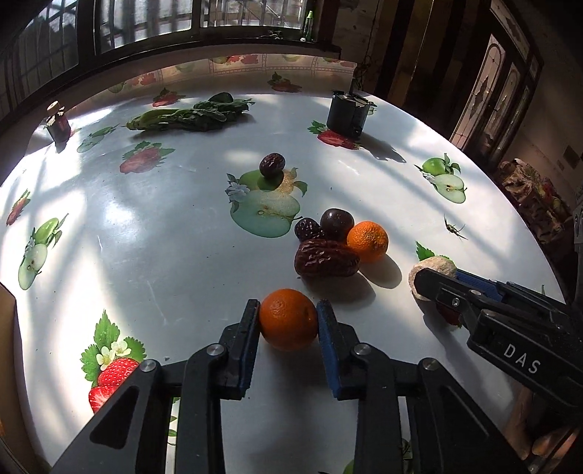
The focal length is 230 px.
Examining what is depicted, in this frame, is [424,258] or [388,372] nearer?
[388,372]

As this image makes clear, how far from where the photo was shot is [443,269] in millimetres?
137

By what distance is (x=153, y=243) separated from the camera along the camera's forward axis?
0.154 m

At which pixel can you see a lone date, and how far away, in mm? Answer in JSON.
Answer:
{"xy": [272, 165], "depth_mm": 208}

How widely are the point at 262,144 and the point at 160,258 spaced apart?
18.0 centimetres

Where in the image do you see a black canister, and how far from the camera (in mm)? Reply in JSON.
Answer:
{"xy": [348, 111], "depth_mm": 280}

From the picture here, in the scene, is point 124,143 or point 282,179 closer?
point 282,179

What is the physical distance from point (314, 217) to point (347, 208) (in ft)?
0.120

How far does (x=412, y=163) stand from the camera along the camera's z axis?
29.3cm

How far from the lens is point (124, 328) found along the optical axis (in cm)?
11.0

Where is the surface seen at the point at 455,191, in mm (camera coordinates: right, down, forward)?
(230, -66, 256)

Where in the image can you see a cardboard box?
[4,330]

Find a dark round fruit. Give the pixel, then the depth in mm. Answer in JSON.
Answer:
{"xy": [336, 223], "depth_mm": 167}

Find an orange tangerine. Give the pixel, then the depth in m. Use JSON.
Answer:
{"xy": [288, 319], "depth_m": 0.104}

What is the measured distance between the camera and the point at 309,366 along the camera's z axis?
0.384ft

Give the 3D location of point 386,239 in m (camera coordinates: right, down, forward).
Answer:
(0.069, 0.001, 0.156)

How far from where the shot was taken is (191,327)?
121mm

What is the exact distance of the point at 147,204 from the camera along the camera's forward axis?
0.583ft

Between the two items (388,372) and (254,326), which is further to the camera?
(254,326)

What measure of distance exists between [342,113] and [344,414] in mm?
338

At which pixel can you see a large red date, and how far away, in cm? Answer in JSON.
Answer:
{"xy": [325, 258], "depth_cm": 13.8}

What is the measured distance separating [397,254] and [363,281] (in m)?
0.046

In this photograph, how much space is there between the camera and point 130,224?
0.161 metres
